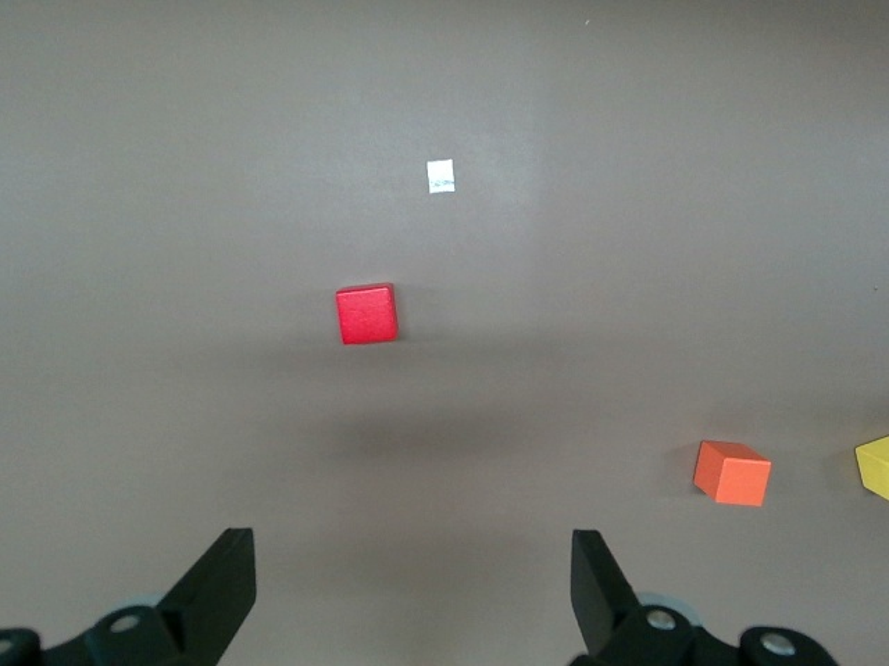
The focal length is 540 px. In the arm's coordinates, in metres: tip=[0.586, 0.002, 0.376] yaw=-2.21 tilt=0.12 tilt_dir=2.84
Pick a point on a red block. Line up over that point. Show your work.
Red block: at (368, 319)
Where the gripper would land: (423, 326)
Gap right in the image ≈ -0.049 m
Gap up in the image ≈ 0.016 m
Image right, in the arm's axes = (cos(yaw), sin(yaw)) = (cos(-2.21), sin(-2.21)) = (-0.597, -0.803)
Image up, in the arm's axes = (-sin(yaw), cos(yaw)) = (0.803, -0.597)
Move = gap right × image right + gap up × image up = -0.049 × (-0.597, -0.803) + 0.016 × (0.803, -0.597) = (0.042, 0.030) m
New position = tip + move = (0.586, 0.002) + (0.042, 0.030) = (0.628, 0.032) m
Distance to move = √(0.042² + 0.030²) = 0.052 m
Lined up to begin with (within 0.02 m)? 0.052 ≥ 0.02, so no
